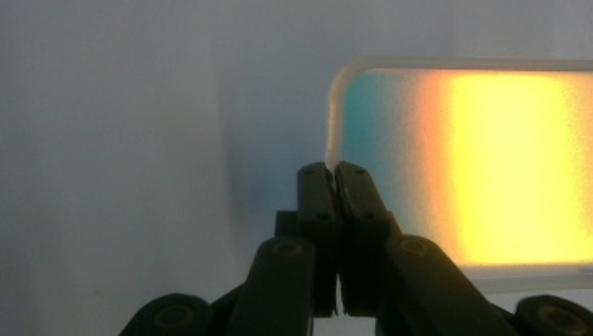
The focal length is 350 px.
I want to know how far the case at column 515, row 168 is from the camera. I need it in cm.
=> Maybe 9.9 cm.
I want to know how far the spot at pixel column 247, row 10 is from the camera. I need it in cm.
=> Maybe 14.2 cm.
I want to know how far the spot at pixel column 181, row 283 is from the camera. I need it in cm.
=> Maybe 14.4 cm.
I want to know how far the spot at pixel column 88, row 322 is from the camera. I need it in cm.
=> Maybe 13.0 cm.
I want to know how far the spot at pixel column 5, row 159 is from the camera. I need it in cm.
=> Maybe 11.2 cm.
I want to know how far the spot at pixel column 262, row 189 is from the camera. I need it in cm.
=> Maybe 15.5 cm.
